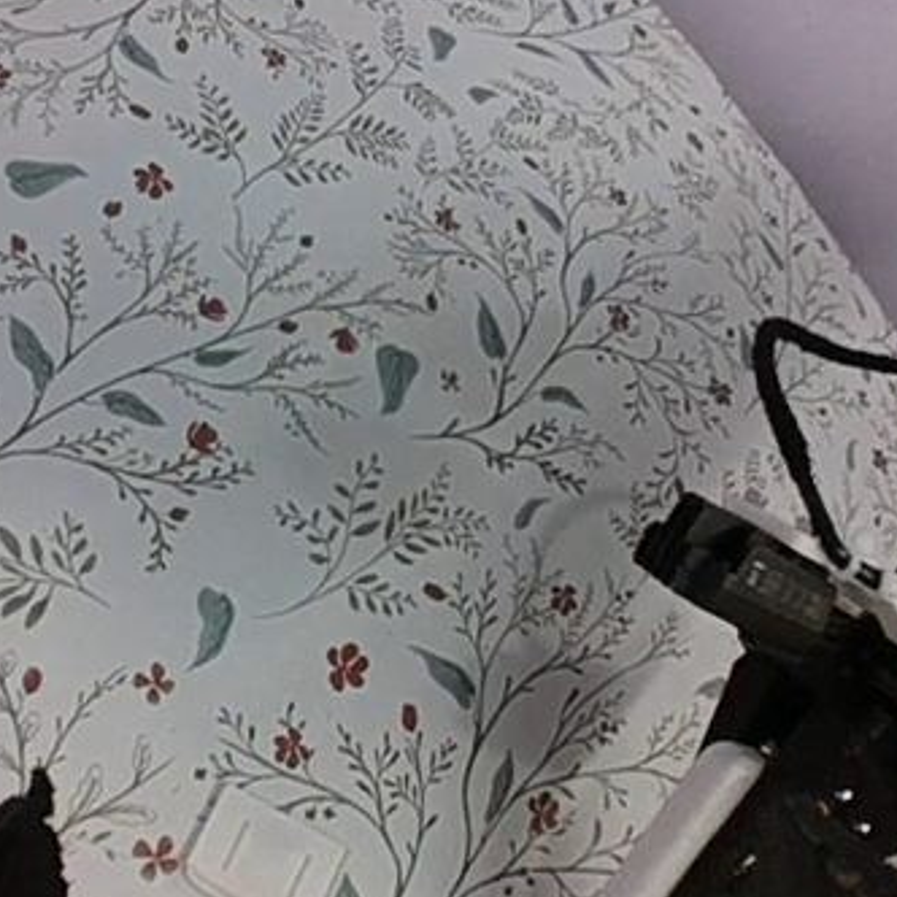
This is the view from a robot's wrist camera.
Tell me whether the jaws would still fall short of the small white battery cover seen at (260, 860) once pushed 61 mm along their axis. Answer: Yes.
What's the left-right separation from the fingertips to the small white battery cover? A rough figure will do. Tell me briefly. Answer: Looks like 46 mm to the left.
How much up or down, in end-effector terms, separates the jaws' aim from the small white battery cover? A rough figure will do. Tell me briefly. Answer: Estimate: 157 mm down.
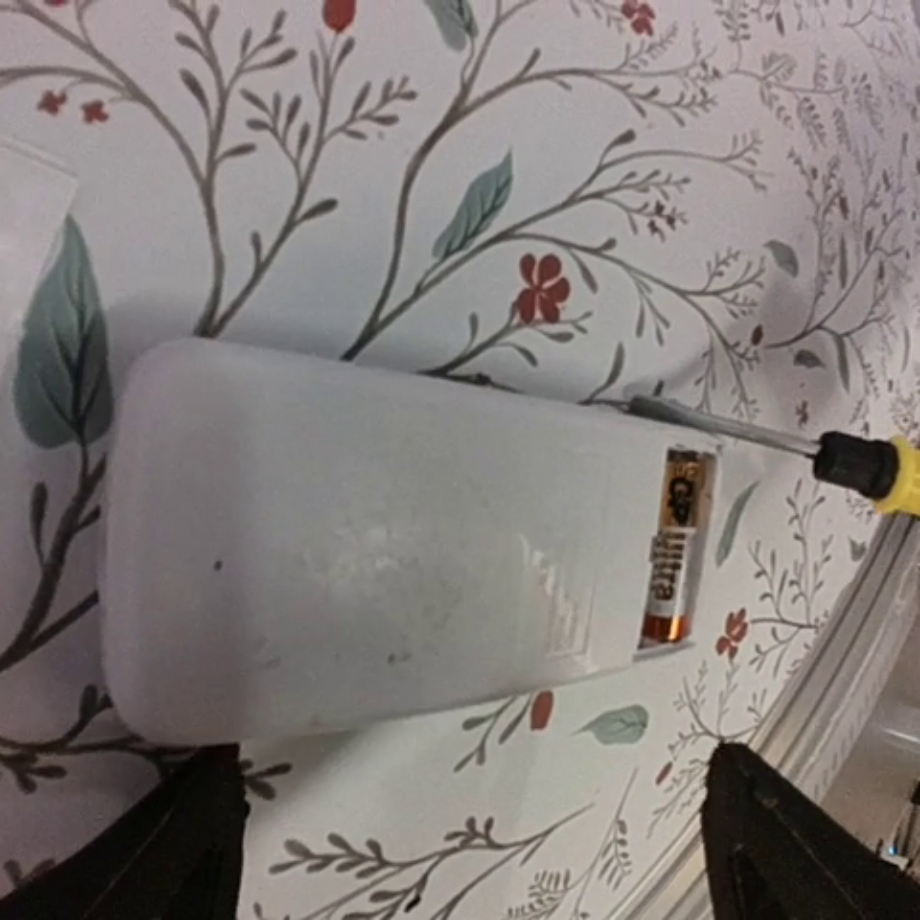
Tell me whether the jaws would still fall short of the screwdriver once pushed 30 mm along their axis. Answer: Yes.
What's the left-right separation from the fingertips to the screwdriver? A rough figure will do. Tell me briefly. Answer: Looks like 101 mm to the right.
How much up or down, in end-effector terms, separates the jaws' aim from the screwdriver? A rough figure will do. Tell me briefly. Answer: Estimate: 25 mm up.
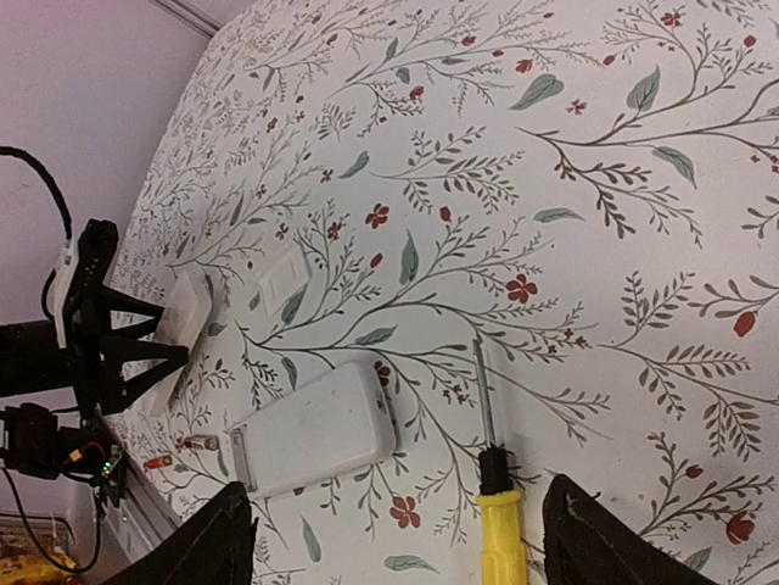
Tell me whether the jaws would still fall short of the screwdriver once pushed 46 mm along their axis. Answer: No.
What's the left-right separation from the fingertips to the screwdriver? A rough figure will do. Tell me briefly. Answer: Looks like 44 mm to the right.
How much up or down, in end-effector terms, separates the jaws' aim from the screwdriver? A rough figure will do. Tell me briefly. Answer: Estimate: 70 mm down.
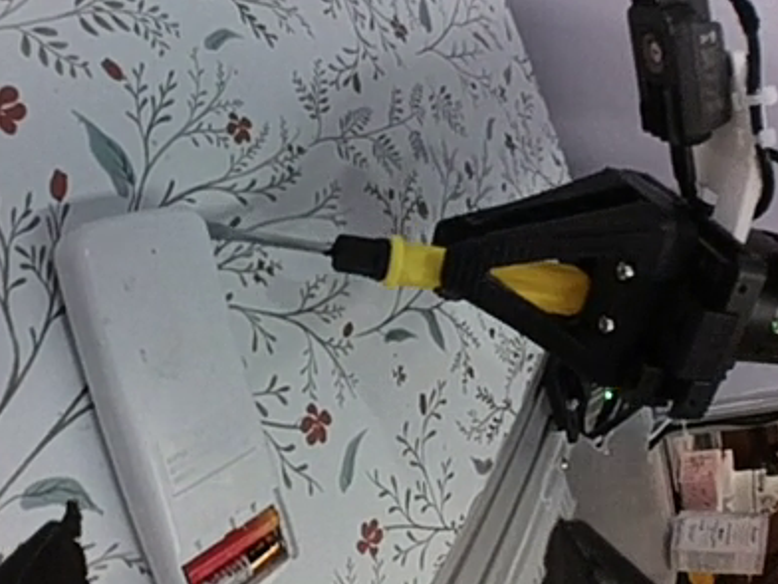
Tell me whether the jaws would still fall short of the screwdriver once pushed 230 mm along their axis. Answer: No.
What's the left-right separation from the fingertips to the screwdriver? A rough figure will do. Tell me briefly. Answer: Looks like 86 mm to the right.
